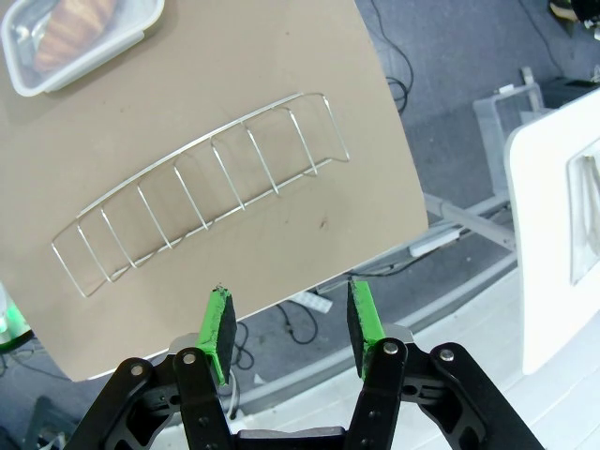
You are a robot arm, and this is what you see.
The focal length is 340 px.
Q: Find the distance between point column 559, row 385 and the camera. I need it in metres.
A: About 1.081 m
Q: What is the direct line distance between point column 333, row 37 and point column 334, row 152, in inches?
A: About 5.7 in
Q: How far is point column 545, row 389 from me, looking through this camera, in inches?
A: About 43.6 in
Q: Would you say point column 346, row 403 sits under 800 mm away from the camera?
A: No
